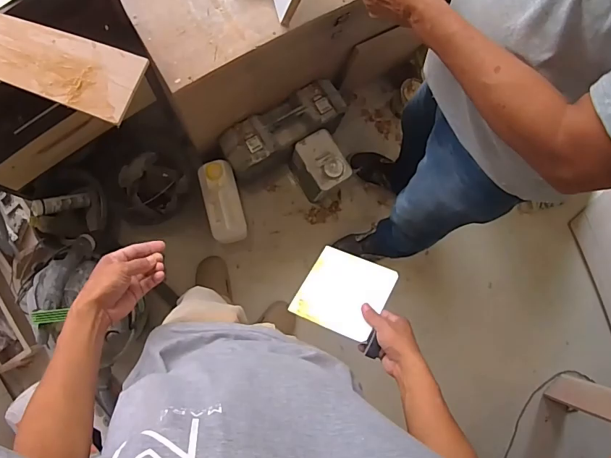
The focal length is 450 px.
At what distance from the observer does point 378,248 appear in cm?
129.5

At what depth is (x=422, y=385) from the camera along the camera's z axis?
0.552 meters

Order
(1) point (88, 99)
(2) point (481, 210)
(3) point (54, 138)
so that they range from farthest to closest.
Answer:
(3) point (54, 138), (2) point (481, 210), (1) point (88, 99)

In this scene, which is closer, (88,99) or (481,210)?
(88,99)

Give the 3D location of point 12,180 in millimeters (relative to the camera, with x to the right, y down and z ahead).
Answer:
(-785, -119, 1002)

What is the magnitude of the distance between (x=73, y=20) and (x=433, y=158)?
682 mm

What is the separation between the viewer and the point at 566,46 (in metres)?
0.371

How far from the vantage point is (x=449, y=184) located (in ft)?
2.485

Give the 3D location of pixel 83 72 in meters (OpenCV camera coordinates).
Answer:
(-0.304, -0.214, 0.530)

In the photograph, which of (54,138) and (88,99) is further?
(54,138)

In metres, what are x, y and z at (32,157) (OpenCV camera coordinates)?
(-0.695, -0.176, 0.974)

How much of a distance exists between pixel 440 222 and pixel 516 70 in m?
0.512

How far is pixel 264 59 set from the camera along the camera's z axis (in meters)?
0.873

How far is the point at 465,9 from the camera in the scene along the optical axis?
0.484m

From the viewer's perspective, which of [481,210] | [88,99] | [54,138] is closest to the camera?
[88,99]

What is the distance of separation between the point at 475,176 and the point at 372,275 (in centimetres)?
23.7

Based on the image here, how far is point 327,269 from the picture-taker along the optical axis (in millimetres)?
740

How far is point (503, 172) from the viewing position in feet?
2.087

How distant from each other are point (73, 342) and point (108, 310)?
75 millimetres

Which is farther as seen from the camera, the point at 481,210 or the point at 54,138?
the point at 54,138

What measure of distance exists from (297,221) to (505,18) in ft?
3.438

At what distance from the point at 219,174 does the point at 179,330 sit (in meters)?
0.638

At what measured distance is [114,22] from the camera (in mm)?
729
